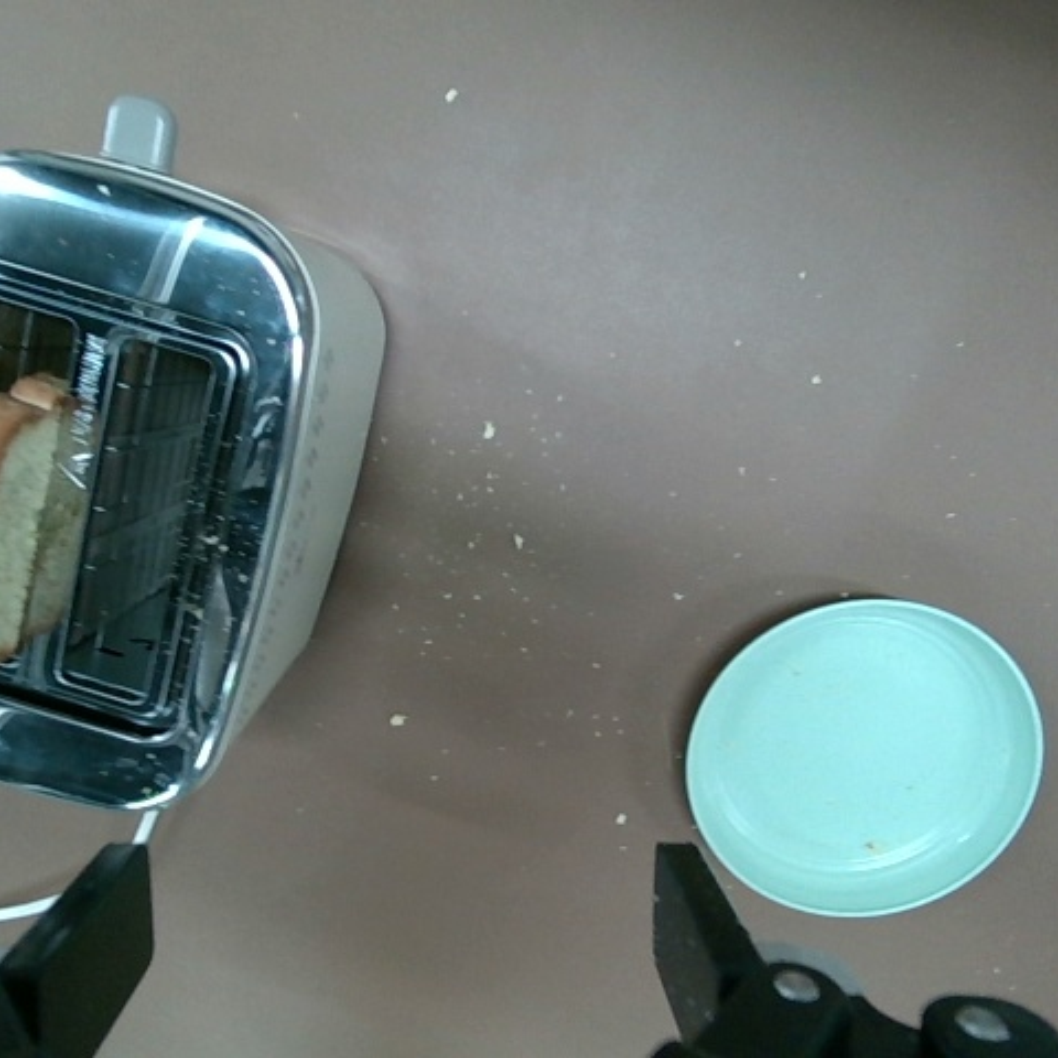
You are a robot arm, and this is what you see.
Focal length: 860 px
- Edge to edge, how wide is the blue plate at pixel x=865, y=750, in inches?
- 7.9 in.
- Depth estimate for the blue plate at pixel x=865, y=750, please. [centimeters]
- 50.3 cm.
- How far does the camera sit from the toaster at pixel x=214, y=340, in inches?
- 11.9 in.
